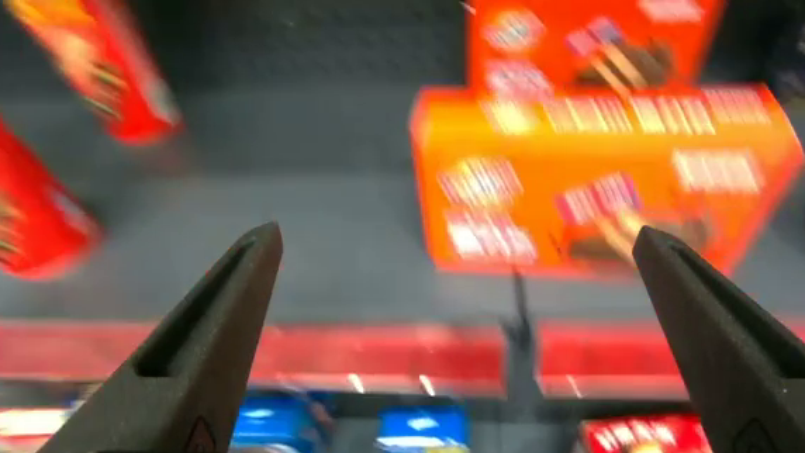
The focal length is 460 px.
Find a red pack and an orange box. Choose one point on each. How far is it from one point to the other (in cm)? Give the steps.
Red pack: at (85, 28), depth ≈ 37.5 cm
Orange box: at (550, 47), depth ≈ 39.2 cm
Offset in the image plane ≈ 38.7 cm
Depth offset = 39.2 − 37.5 = 1.7 cm
Distance = √(offset in the image plane² + depth offset²) = √(38.7² + 1.7²) = 38.7 cm
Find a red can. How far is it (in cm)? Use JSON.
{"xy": [38, 230], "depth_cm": 31.5}
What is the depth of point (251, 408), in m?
0.534
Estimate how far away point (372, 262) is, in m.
0.309
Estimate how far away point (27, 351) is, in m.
0.308
